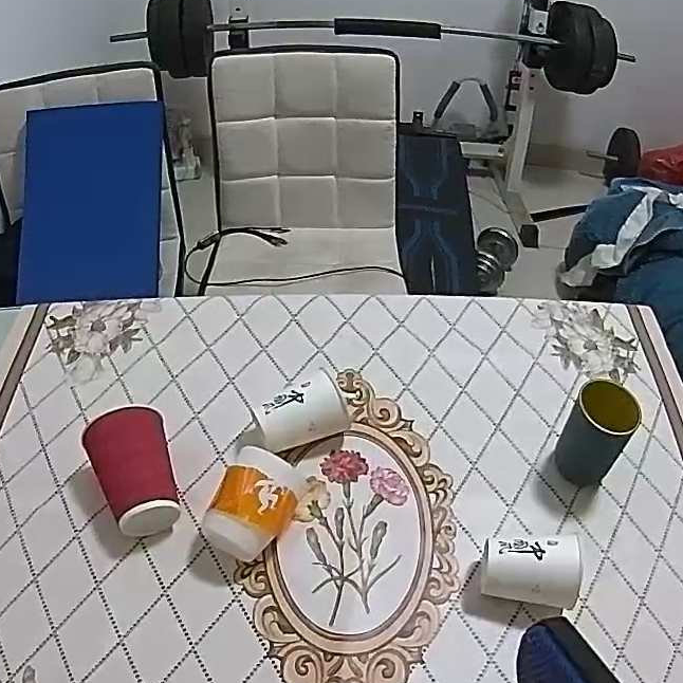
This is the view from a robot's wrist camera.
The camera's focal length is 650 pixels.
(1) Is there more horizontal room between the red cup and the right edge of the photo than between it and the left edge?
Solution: yes
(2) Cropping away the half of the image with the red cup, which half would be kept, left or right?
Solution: right
